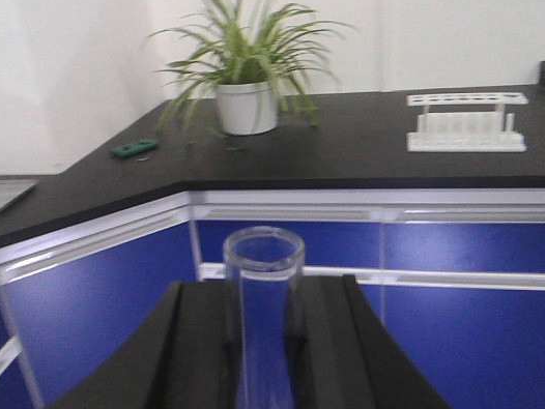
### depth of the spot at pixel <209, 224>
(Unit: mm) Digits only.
1114

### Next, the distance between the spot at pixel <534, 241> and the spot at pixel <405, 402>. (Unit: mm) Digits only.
1057

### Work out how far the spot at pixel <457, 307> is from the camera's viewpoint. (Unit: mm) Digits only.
1102

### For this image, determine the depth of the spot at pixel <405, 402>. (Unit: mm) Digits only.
73

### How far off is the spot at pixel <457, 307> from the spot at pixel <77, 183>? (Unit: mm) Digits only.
839

